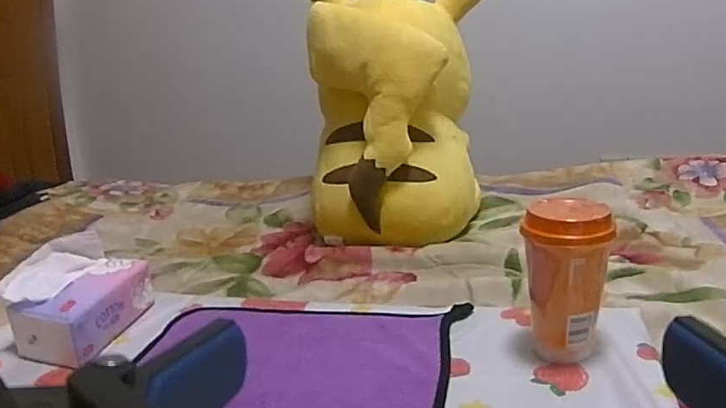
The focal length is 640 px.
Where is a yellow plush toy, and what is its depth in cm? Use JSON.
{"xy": [395, 179], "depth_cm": 83.0}
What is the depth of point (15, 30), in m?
1.59
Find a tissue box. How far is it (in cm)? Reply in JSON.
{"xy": [67, 329], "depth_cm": 48.4}
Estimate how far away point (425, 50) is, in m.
0.81
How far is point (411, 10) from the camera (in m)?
0.85
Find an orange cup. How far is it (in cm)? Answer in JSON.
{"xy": [570, 233], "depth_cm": 49.4}
